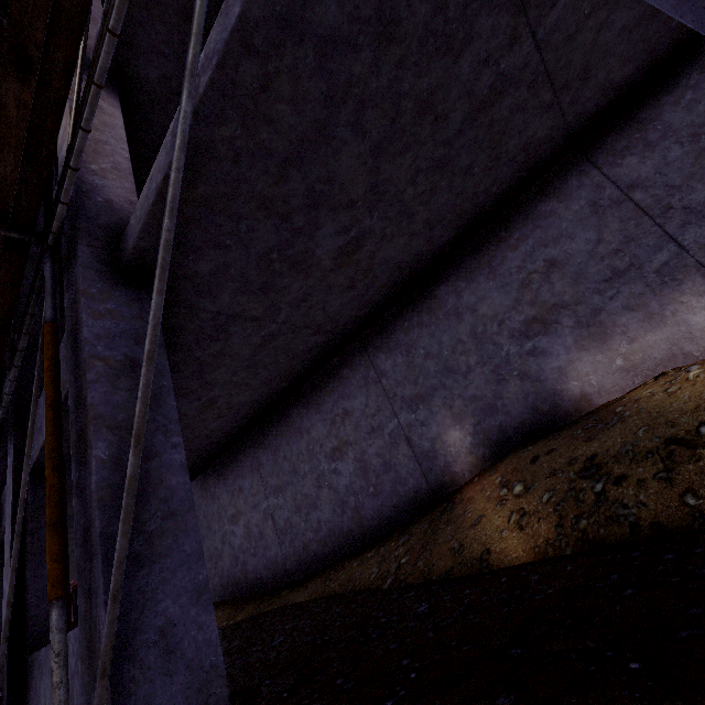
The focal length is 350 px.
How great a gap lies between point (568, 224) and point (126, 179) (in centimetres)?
535

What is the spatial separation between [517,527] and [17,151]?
192 inches

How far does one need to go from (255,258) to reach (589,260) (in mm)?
3853

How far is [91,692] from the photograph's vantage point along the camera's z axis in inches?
81.2

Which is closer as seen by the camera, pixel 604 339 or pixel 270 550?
pixel 604 339

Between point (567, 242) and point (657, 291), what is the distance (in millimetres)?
1075

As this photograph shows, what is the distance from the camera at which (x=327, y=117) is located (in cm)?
286

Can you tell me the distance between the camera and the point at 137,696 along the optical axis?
1.92 metres

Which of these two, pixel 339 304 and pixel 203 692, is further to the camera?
pixel 339 304

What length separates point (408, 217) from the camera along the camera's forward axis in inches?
166

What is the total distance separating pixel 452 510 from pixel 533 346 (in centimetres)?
226

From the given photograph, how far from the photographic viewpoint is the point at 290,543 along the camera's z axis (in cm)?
721

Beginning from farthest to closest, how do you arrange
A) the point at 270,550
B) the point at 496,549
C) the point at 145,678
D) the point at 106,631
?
the point at 270,550 > the point at 496,549 > the point at 145,678 > the point at 106,631

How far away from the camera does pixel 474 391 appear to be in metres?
4.92

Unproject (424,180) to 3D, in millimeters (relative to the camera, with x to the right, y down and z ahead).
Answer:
(782, -1869, 3822)

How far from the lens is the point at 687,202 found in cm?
360

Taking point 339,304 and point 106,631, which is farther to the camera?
point 339,304

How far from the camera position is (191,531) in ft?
8.36

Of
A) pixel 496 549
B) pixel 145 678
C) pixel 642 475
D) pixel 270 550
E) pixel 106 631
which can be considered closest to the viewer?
pixel 106 631

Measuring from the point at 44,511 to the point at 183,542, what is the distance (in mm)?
4025

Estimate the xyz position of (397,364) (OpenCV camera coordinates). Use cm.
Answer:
(74, 19, 581)

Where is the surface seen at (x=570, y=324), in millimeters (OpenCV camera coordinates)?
(2597, -335, 4207)

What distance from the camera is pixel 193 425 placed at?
695 centimetres
